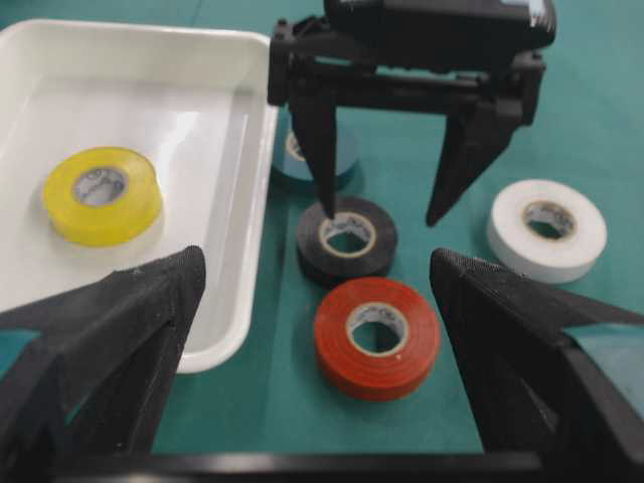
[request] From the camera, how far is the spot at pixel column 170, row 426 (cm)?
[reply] 35.3 cm.
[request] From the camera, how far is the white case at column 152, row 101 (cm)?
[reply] 51.2 cm.
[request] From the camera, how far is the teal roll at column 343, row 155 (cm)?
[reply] 46.2 cm.
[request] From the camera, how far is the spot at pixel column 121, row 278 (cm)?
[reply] 13.3 cm.
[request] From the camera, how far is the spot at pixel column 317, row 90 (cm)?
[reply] 29.4 cm.
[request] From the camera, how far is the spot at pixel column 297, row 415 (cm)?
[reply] 36.0 cm.
